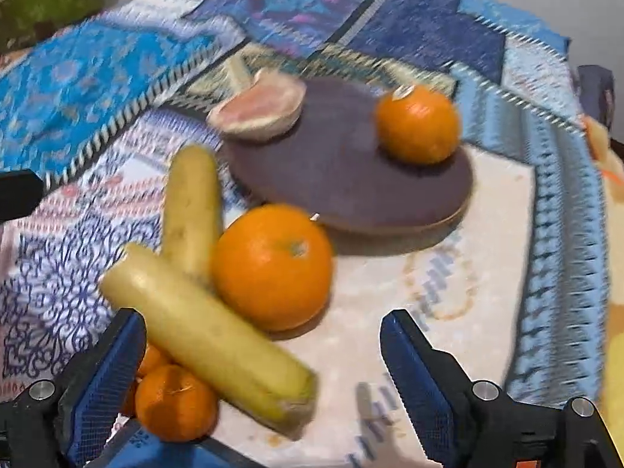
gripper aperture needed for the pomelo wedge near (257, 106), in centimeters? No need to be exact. 5 centimeters.
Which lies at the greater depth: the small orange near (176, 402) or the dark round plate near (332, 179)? The dark round plate.
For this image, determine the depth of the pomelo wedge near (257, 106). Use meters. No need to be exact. 0.26 meters.
